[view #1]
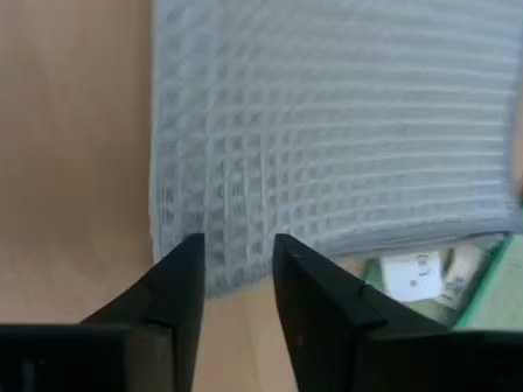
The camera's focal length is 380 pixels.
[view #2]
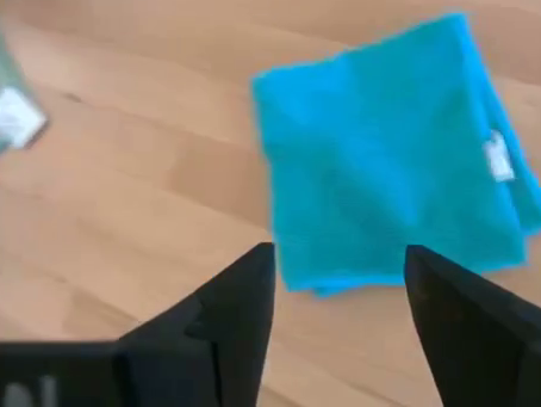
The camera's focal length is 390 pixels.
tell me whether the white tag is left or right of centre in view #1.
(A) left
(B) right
(B) right
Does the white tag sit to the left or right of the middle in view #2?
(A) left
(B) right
(A) left
